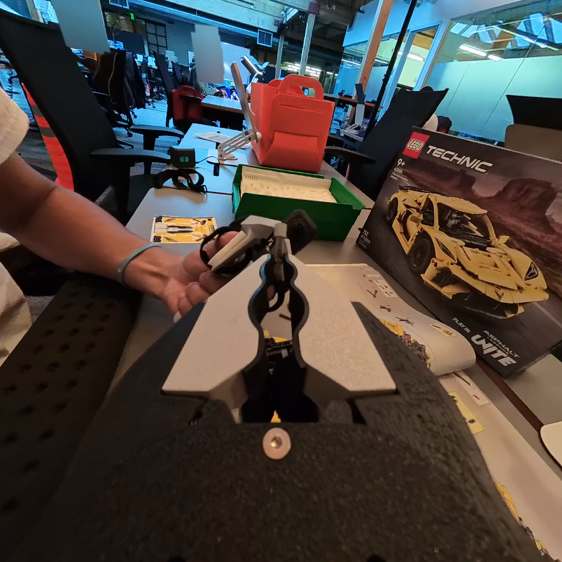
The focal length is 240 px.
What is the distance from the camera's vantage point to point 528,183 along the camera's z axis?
1.026 feet

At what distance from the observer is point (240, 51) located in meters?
4.753

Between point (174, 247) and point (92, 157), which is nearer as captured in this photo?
point (174, 247)

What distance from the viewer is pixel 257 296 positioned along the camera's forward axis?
99 millimetres

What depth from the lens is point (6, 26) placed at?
0.652 m

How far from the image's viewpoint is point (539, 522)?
0.222m

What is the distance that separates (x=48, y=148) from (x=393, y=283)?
249.9cm

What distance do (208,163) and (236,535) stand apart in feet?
3.470

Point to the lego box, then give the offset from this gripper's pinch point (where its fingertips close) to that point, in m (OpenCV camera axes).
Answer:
(456, 243), offset (0.294, -0.048, 0.242)

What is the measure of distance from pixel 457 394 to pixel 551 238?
0.757ft

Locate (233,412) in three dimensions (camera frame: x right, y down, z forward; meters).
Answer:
(-0.015, 0.040, 0.072)

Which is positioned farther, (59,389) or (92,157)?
(92,157)

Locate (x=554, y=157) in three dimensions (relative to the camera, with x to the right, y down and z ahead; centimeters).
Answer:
(149.6, -67.5, 129.1)

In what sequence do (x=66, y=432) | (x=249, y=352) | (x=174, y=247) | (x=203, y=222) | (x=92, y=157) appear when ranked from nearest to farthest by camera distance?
(x=249, y=352), (x=66, y=432), (x=174, y=247), (x=203, y=222), (x=92, y=157)

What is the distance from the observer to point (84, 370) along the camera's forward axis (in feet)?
0.779

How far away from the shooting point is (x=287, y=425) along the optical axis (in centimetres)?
5.2

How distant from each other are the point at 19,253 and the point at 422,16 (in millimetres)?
7445

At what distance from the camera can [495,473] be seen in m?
0.247
